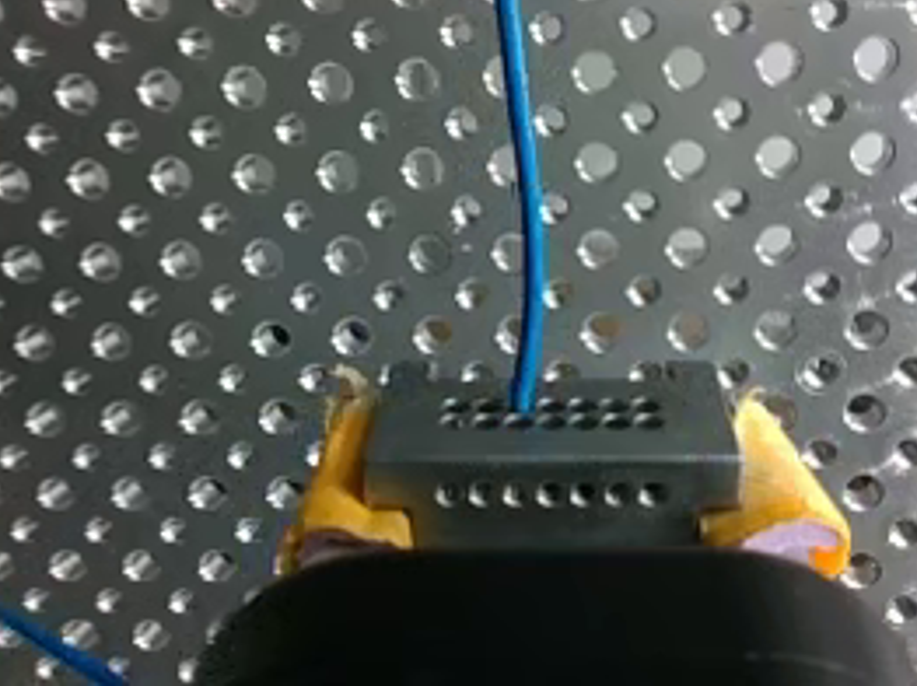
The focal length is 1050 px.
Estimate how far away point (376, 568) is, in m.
0.08
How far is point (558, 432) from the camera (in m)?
0.12
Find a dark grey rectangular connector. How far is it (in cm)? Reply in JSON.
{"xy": [596, 470], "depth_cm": 11.7}
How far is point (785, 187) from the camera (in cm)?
23.5
